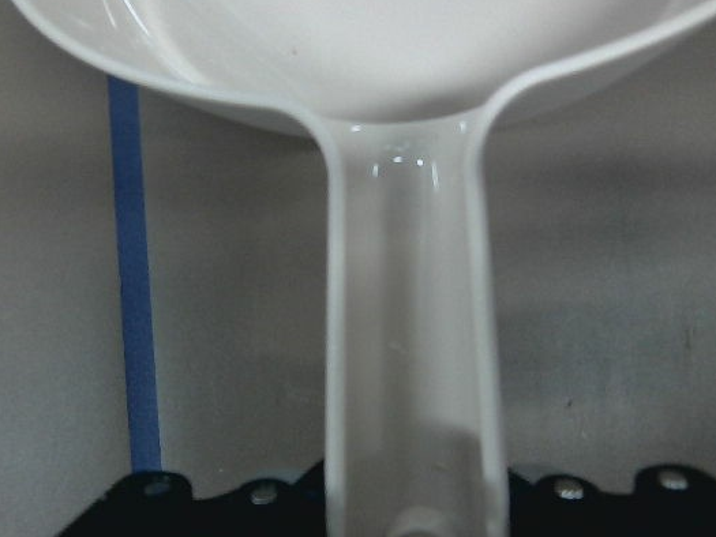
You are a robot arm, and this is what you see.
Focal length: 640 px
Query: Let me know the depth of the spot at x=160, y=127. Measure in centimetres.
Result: 21.0 centimetres
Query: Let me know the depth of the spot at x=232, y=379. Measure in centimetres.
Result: 20.3 centimetres
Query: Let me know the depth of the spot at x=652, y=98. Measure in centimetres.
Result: 20.8 centimetres
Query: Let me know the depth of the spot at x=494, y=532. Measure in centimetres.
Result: 10.6 centimetres
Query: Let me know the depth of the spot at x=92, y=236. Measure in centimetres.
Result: 20.8 centimetres
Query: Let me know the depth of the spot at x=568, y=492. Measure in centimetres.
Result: 10.3 centimetres
